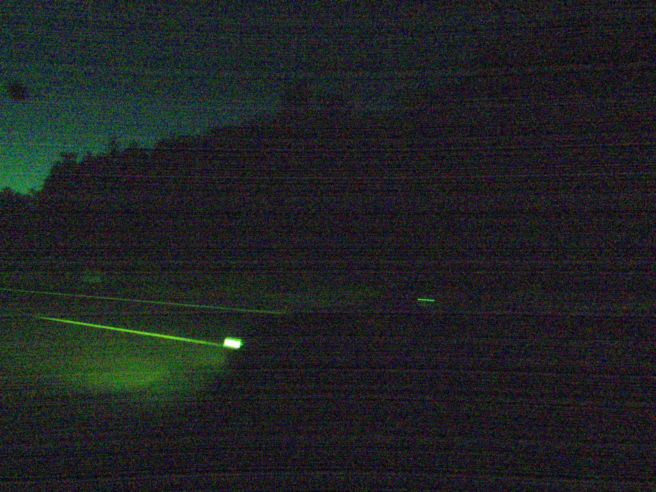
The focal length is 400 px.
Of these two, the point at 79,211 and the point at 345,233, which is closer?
the point at 345,233

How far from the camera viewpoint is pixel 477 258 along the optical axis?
1606 cm

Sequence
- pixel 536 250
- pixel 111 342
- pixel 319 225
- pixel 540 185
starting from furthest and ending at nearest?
1. pixel 319 225
2. pixel 540 185
3. pixel 536 250
4. pixel 111 342

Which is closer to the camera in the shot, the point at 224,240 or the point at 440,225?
the point at 440,225

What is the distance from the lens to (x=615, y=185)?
50.9ft

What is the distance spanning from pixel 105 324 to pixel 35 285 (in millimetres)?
17574

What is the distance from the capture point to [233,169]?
124ft

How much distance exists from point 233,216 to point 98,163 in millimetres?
39310

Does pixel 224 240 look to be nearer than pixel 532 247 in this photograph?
No

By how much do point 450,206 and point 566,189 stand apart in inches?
183

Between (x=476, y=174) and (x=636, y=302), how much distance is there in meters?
29.1

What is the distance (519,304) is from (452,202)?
17.0 metres

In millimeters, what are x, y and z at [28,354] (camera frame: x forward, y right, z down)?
(6327, -4794, 1671)

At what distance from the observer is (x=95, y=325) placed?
368 inches

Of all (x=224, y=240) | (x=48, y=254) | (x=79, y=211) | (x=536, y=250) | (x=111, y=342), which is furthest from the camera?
(x=79, y=211)

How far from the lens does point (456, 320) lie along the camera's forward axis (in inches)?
152

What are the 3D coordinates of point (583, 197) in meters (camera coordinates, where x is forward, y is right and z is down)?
(15.86, 9.93, -1.84)

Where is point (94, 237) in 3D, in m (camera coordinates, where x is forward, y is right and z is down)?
(34.20, -20.07, -0.68)

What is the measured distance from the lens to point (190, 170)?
40.6 metres

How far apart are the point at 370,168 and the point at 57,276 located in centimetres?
2176

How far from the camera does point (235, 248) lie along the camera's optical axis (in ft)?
76.9

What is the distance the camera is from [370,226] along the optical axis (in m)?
19.1

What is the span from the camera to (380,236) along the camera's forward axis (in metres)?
18.5
